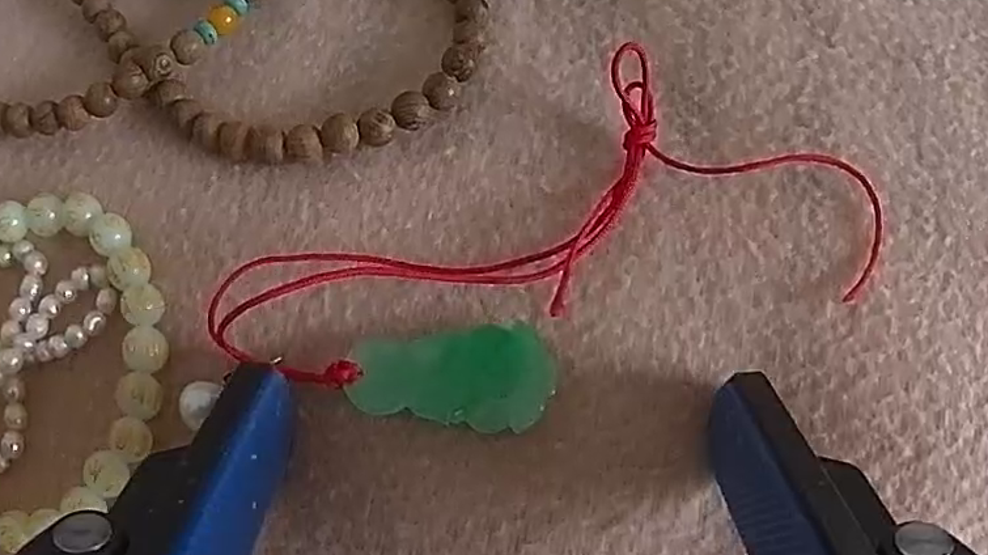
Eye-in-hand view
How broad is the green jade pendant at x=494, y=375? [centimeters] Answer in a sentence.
Side to side, the width of the green jade pendant at x=494, y=375 is about 1.4 cm.
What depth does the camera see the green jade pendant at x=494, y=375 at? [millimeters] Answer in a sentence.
Seen from the camera, the green jade pendant at x=494, y=375 lies at a depth of 118 mm.
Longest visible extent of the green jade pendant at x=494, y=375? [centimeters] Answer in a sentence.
In real life, the green jade pendant at x=494, y=375 is about 3.2 cm long.
